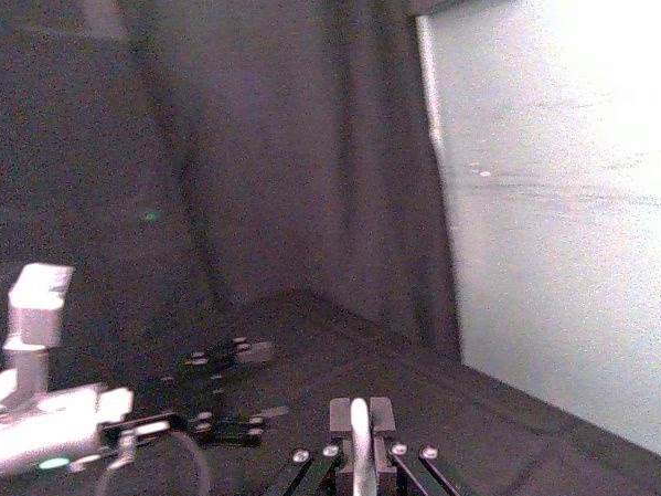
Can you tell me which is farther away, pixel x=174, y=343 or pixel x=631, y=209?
Pixel x=174, y=343.
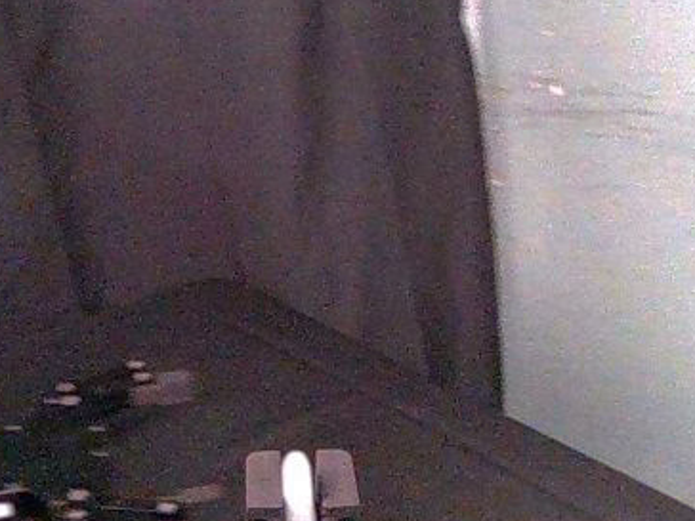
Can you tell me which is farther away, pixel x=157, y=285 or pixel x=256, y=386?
Pixel x=157, y=285.
